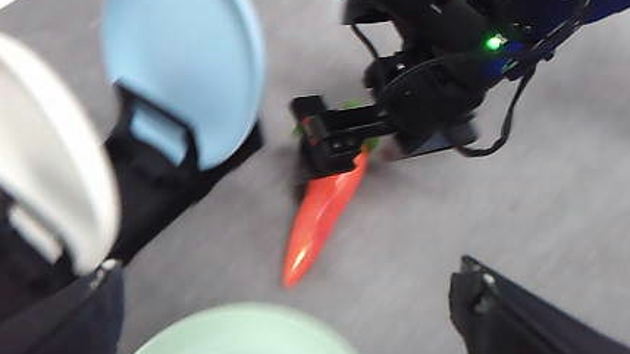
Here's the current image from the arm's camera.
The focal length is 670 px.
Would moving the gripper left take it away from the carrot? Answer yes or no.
yes
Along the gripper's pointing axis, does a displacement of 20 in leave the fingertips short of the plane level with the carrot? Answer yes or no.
no
